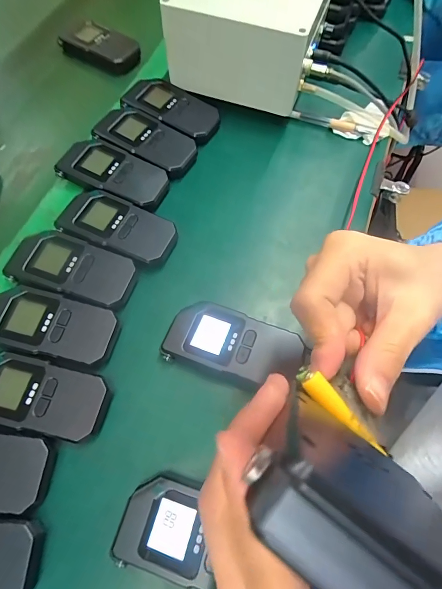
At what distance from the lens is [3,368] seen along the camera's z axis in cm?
28.4

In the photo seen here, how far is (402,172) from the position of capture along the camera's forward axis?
1.062m

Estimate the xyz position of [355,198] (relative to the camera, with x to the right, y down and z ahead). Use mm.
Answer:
(155, -110, 385)

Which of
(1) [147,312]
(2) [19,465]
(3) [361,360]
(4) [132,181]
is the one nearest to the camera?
(3) [361,360]

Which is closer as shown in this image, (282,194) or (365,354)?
(365,354)

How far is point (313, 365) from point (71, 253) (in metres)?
0.266

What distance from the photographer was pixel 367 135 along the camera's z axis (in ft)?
1.333

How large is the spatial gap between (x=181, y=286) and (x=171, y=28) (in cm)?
28.6

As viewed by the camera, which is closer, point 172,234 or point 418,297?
point 418,297

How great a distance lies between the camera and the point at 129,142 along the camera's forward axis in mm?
381

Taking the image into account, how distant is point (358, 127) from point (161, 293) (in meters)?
0.316

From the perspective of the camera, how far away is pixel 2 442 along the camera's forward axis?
0.856 feet

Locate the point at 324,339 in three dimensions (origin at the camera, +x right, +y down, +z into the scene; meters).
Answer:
(0.048, 0.020, 0.153)

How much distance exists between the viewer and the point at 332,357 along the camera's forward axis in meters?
0.151

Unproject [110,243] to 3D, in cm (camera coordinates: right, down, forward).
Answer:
(-11.0, -5.1, 33.3)

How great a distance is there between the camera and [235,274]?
1.124 ft

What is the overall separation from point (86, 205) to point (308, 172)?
0.850ft

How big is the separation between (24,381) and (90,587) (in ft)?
0.539

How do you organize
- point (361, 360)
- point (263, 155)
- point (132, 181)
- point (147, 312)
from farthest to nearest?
point (263, 155), point (132, 181), point (147, 312), point (361, 360)

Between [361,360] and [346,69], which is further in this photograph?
[346,69]

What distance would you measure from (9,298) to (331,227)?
1.095 feet

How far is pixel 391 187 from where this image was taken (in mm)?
395

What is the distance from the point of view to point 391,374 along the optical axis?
14.8 centimetres
